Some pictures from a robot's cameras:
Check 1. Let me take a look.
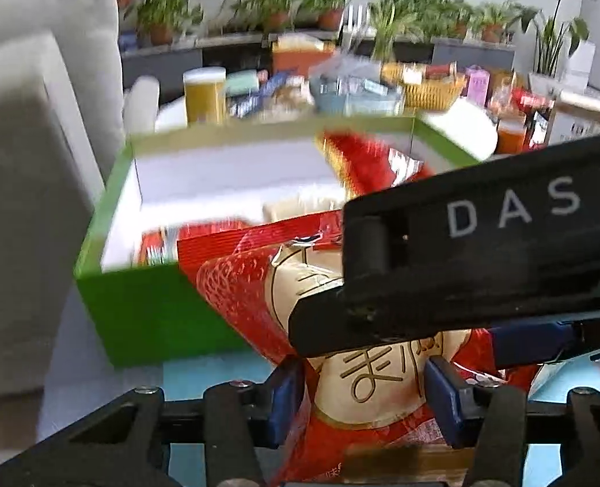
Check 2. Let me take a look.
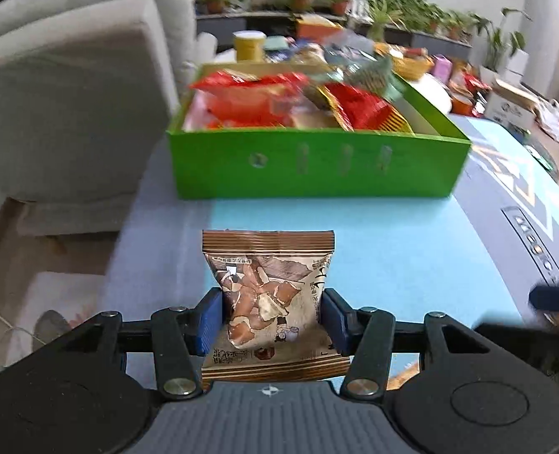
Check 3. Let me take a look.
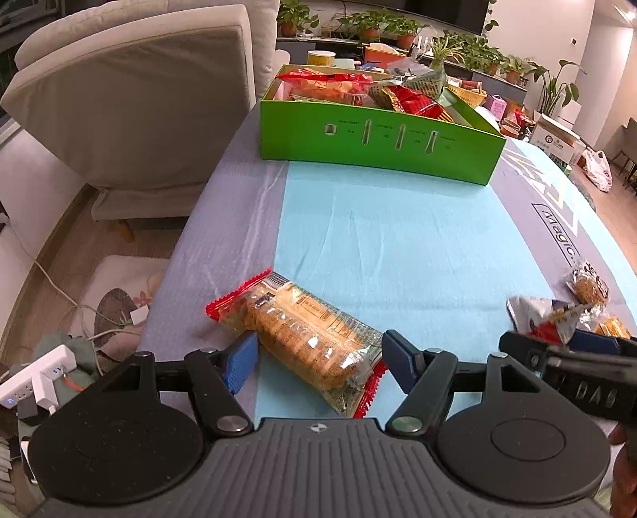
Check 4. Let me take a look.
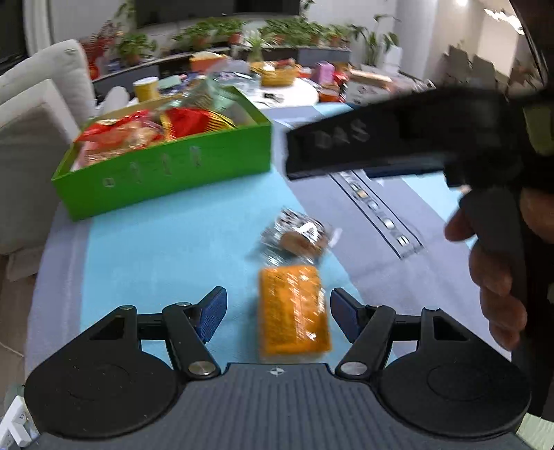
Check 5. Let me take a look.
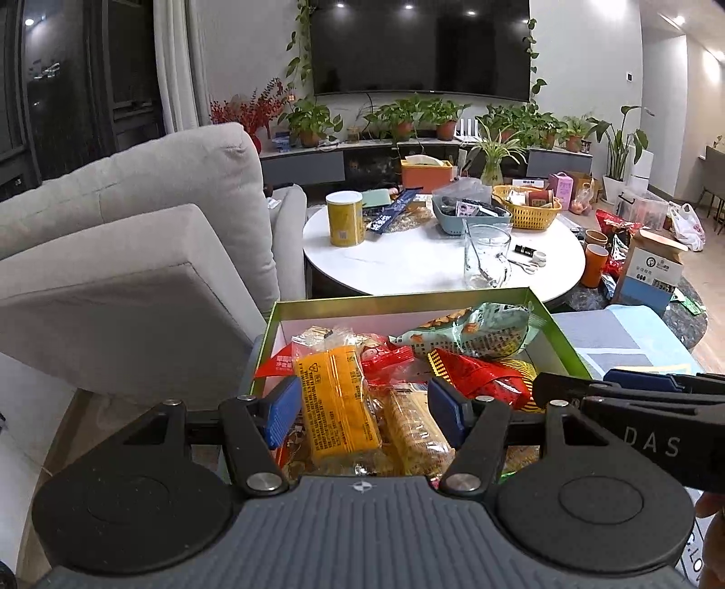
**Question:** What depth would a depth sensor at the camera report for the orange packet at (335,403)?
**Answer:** 8 in

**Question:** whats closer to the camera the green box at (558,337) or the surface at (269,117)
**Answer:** the green box at (558,337)

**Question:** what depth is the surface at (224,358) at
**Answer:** 18 in

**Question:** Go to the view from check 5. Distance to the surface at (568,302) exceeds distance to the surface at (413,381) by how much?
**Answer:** 18 in

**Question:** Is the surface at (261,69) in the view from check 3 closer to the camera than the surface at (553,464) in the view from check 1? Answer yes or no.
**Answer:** no

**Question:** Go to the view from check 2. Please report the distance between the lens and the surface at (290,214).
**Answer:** 11 in

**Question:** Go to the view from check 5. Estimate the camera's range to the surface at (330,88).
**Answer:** 76 in

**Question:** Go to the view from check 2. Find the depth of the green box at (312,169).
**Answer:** 10 in

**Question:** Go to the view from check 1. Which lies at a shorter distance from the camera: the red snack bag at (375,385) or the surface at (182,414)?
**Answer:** the surface at (182,414)

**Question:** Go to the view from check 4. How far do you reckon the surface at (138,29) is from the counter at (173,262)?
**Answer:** 98 in

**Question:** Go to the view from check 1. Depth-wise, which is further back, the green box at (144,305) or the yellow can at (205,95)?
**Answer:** the yellow can

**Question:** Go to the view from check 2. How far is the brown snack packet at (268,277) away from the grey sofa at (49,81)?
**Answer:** 17 in

